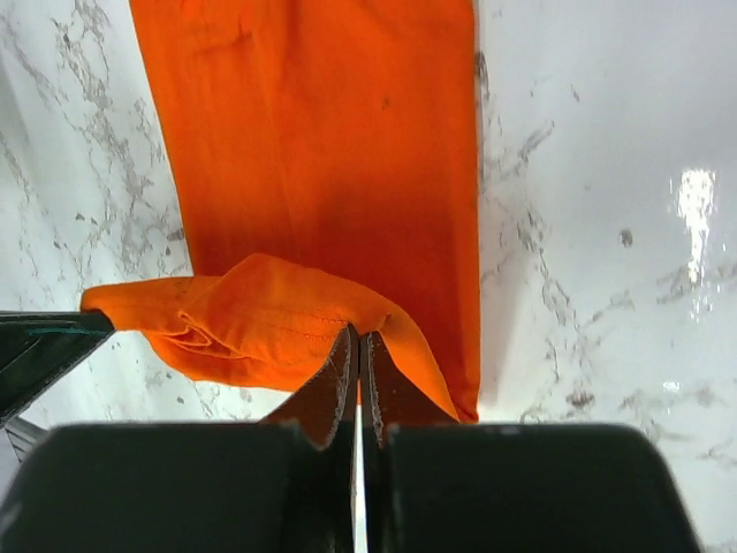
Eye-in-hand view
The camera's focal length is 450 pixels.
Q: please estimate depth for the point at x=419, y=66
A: 198 mm.
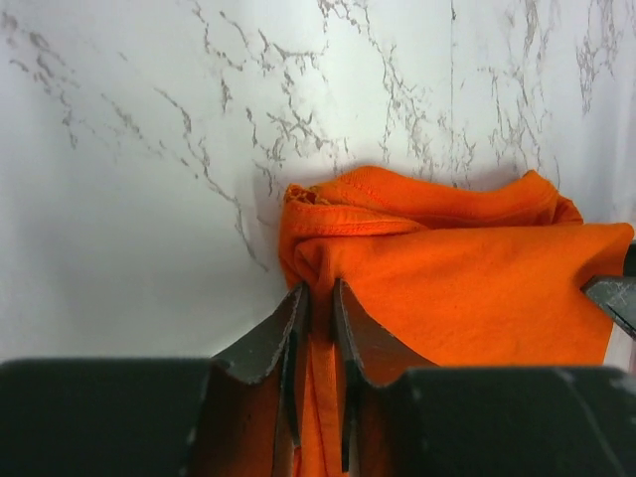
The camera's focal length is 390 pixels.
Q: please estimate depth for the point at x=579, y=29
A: 254 mm.
